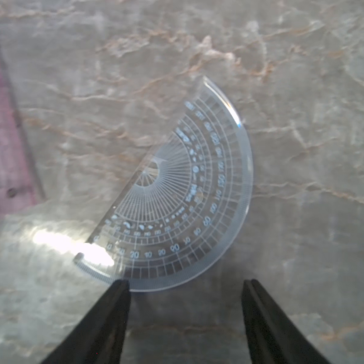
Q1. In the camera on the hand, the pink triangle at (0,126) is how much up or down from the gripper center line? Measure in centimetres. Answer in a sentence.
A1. You need 6.5 cm up.

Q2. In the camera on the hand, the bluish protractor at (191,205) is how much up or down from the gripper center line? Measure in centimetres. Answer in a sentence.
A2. You need 3.2 cm up.

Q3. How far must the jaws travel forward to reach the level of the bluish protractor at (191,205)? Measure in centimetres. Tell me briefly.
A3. 2.2 cm.

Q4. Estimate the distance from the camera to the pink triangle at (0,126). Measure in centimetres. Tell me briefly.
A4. Roughly 9.7 cm.

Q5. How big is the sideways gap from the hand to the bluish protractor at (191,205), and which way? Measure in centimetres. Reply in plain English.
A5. 0.3 cm right to line up with the bluish protractor at (191,205).

